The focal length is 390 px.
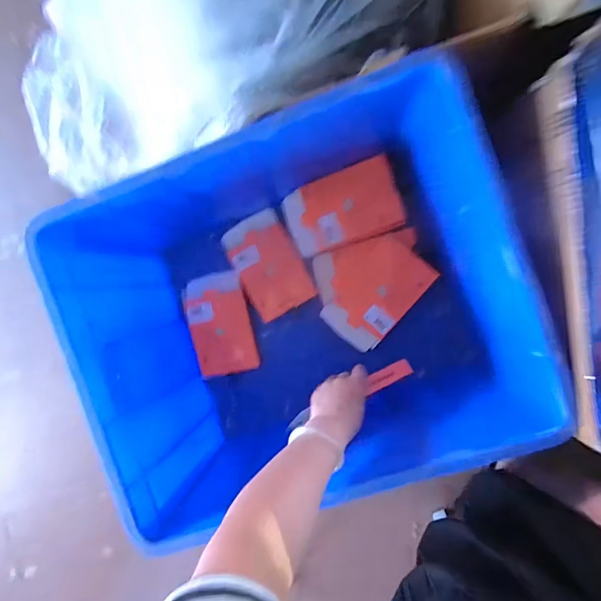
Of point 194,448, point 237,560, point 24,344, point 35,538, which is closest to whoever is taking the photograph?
point 237,560

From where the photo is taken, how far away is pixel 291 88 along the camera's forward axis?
0.505 m

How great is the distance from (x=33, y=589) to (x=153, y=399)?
777 mm

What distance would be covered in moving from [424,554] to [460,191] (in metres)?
0.517

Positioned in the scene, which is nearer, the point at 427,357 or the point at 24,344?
the point at 427,357

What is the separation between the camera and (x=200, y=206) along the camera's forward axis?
0.786 metres

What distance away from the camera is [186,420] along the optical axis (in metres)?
0.740

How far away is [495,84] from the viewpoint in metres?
0.577

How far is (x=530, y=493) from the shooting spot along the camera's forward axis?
1.949 feet

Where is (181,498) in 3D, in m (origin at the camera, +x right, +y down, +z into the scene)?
(-0.193, 0.321, 0.632)

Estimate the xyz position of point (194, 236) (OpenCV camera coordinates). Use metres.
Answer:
(-0.218, -0.133, 0.805)

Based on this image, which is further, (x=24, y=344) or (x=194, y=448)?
(x=24, y=344)

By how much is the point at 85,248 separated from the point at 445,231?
22.64 inches

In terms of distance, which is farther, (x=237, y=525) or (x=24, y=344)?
(x=24, y=344)

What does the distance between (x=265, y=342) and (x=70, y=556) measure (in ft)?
2.452

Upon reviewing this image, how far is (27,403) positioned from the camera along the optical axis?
111.4 centimetres

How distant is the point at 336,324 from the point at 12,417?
97.2cm

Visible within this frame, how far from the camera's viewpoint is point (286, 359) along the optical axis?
0.839 metres

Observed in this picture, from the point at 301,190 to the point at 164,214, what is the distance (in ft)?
0.866

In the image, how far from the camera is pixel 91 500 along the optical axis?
0.972 meters

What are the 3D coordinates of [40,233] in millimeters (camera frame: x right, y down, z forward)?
(-352, -91, 529)

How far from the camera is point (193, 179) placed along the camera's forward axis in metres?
0.747

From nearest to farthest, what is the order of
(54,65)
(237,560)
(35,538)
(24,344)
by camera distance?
(237,560)
(54,65)
(35,538)
(24,344)
